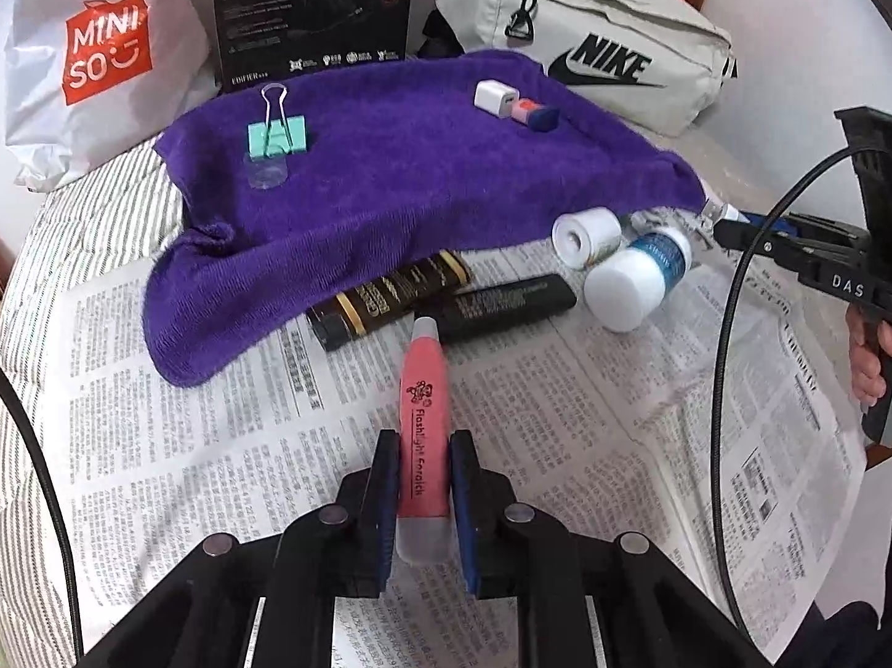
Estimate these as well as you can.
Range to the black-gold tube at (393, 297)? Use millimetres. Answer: The distance between the lens and the black-gold tube at (393, 297) is 165 millimetres.
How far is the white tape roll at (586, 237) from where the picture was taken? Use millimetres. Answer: From the lens, the white tape roll at (586, 237) is about 179 millimetres away.
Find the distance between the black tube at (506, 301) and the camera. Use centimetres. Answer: The black tube at (506, 301) is at a depth of 16.6 centimetres.
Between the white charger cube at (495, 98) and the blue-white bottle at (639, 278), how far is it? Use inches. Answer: Measured point to point, the blue-white bottle at (639, 278) and the white charger cube at (495, 98) are 8.5 inches apart.
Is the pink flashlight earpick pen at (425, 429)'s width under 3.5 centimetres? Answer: yes
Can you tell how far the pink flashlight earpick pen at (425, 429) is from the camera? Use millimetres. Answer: The range from the camera to the pink flashlight earpick pen at (425, 429) is 117 millimetres.
